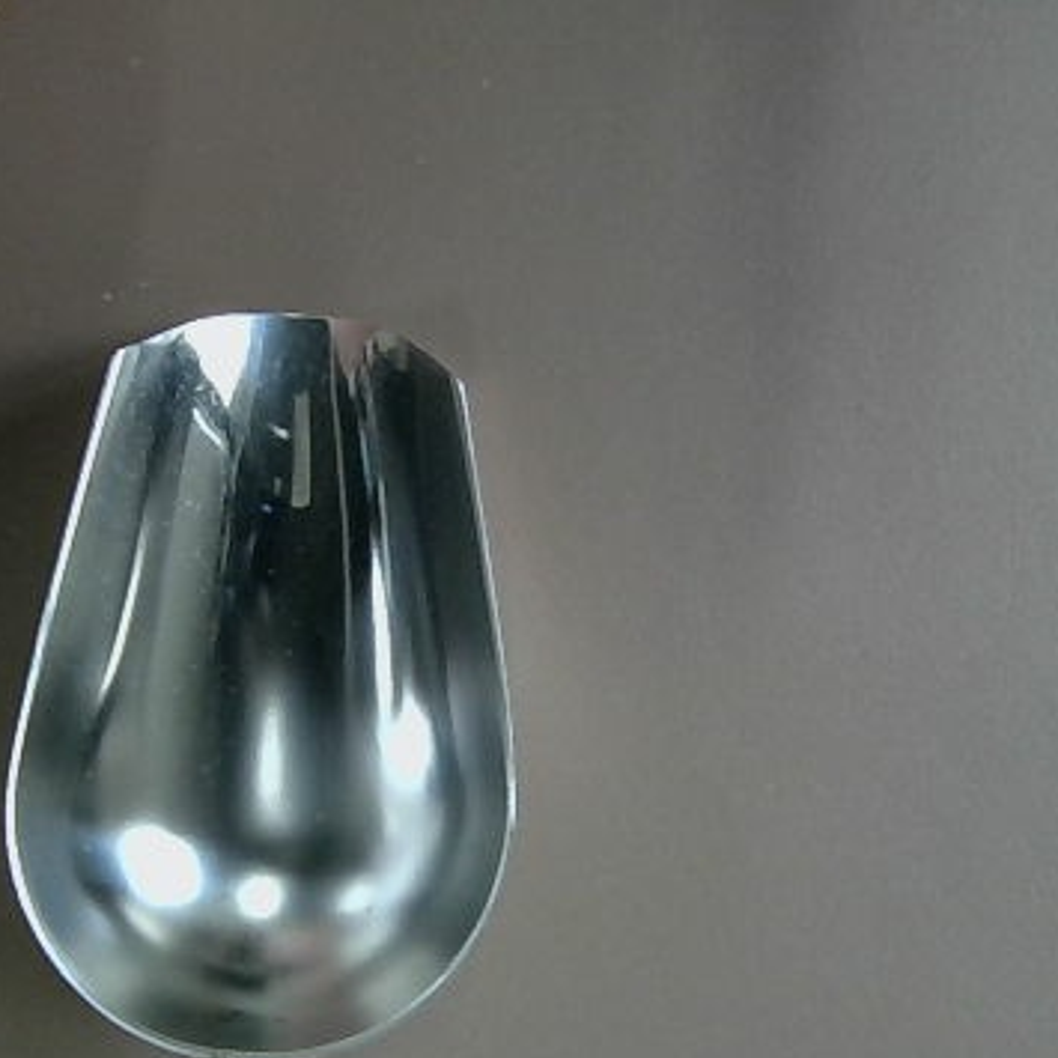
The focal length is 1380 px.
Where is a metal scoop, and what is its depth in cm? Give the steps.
Position in the image: (263, 776)
Endpoints: (7, 796), (489, 893)
Size in the image = √((489 − 7)² + (893 − 796)²) = 492 px
Real size ≈ 9.5 cm
Depth = focal length × real size / size in the image = 1380 × 9.5 / 492 = 26.6 cm
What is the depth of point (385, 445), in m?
0.28
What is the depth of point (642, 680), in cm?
30.2
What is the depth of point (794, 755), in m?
0.30
